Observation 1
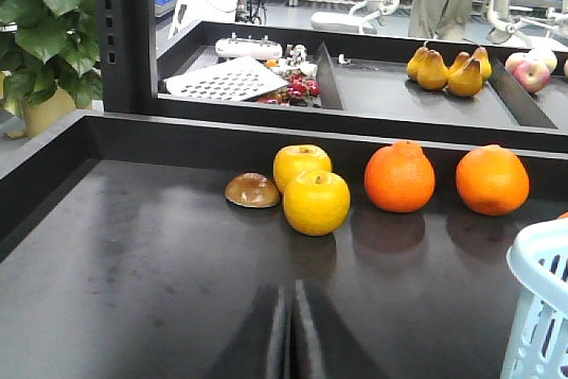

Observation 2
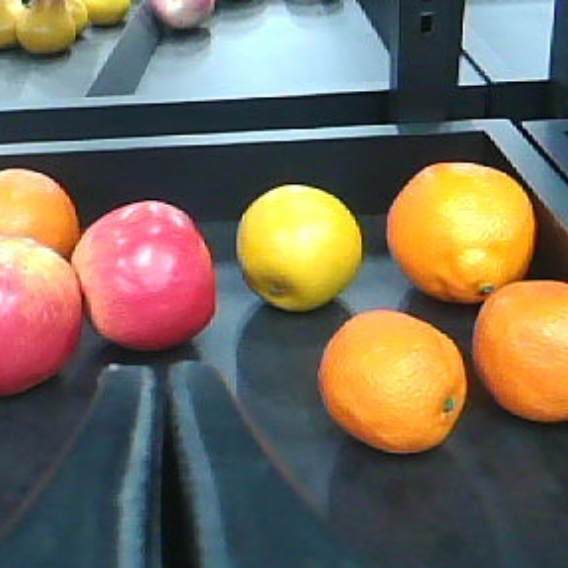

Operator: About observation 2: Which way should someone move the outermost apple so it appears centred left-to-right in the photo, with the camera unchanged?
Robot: right
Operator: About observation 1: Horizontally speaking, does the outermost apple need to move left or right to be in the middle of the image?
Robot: left
